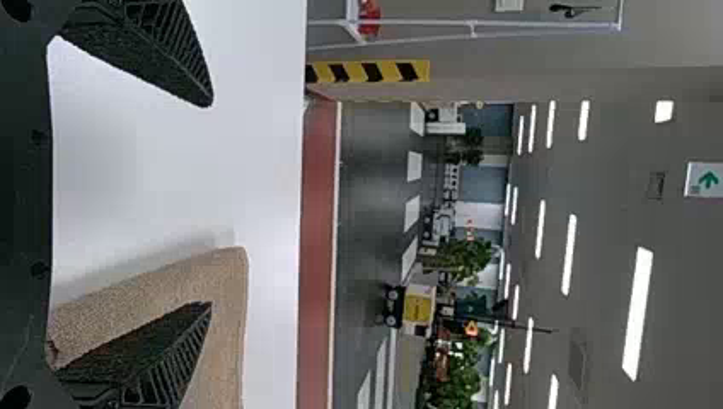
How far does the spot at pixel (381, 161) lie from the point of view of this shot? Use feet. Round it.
15 feet
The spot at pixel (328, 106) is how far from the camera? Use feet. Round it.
9 feet
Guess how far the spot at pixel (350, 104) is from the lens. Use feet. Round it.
11 feet
